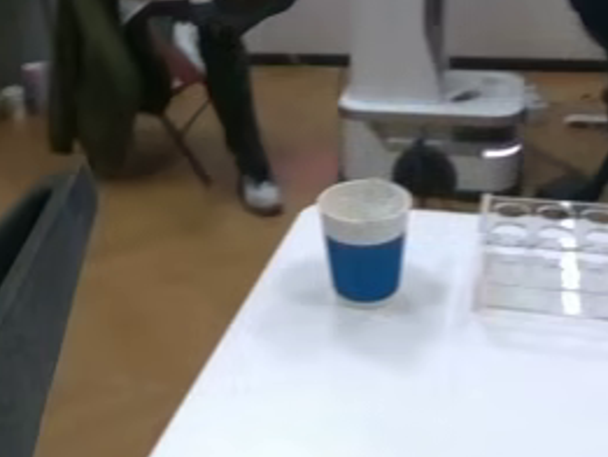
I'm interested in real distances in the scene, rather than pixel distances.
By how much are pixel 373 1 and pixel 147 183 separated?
99.4 centimetres

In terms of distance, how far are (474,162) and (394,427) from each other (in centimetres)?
184.2

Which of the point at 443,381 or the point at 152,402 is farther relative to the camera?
the point at 152,402

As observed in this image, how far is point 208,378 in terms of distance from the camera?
58.4 centimetres

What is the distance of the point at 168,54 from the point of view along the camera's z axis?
2491 mm

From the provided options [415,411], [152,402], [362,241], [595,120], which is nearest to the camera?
[415,411]

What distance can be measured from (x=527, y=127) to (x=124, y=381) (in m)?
1.88

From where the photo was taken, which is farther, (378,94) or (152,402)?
(378,94)

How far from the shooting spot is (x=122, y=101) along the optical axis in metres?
2.42

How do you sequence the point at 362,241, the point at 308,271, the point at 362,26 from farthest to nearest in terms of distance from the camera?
the point at 362,26 → the point at 308,271 → the point at 362,241

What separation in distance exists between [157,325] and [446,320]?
1356 mm

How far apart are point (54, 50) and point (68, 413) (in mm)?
1300

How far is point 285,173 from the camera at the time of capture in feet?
8.53

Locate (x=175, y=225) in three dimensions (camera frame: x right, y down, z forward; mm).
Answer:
(-390, -11, 2323)

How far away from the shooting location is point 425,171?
2302 mm

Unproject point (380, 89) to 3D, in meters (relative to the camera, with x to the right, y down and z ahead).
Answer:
(0.238, -0.426, 2.305)

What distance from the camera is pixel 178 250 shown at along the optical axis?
86.29 inches

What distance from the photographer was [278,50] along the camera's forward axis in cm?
379.5

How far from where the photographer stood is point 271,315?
2.129 feet

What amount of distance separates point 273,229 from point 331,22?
1.75 meters

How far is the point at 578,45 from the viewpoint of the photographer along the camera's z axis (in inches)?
135.49

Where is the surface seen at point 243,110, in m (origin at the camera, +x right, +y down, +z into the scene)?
(-0.180, -0.355, 2.274)

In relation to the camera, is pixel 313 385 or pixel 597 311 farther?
pixel 597 311
